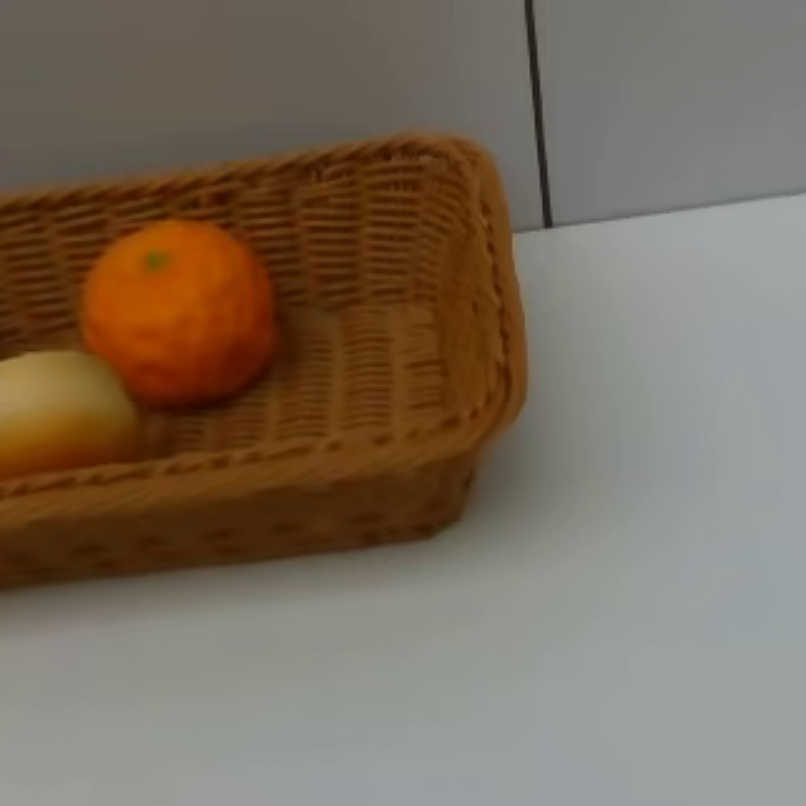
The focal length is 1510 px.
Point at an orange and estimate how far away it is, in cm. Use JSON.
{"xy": [177, 295], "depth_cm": 56.4}
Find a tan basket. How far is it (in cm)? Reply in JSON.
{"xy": [350, 450], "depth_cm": 48.5}
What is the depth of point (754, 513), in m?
0.538
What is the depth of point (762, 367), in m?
0.595
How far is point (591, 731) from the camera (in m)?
0.477
